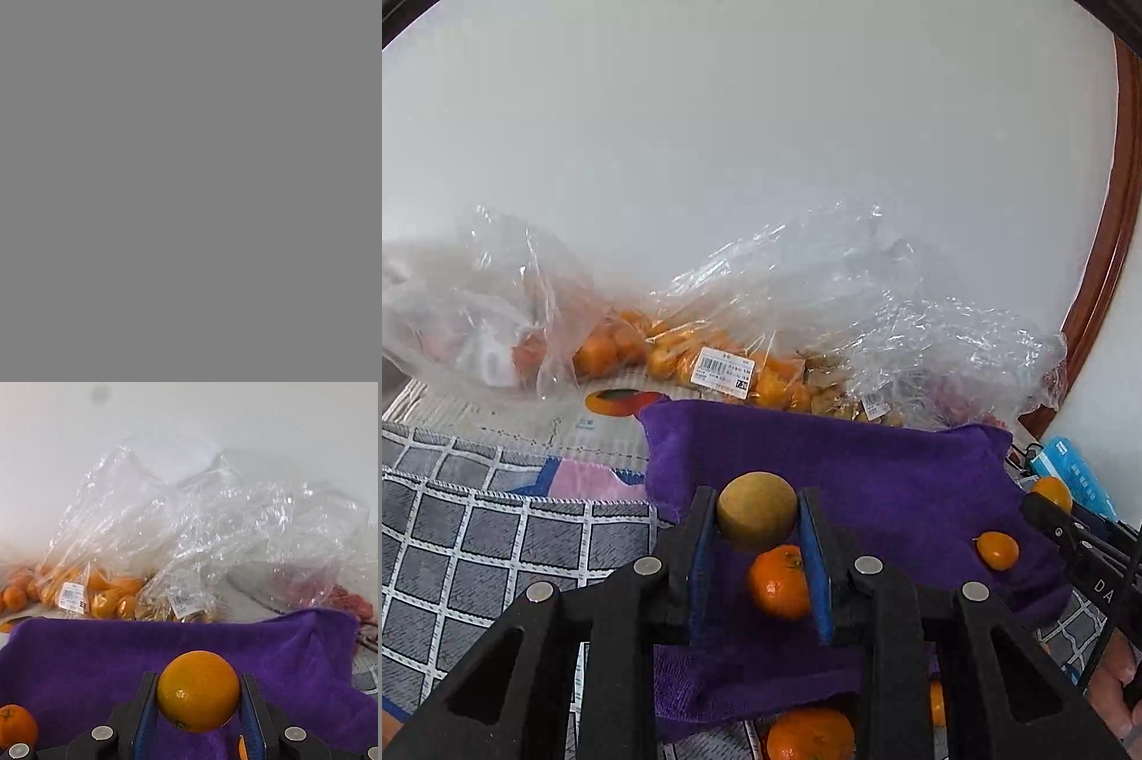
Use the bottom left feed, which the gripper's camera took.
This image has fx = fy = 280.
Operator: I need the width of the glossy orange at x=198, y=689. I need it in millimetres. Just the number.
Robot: 33
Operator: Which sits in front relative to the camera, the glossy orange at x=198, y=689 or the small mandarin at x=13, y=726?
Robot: glossy orange
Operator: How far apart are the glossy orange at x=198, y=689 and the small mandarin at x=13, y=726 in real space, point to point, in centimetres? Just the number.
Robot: 17.2
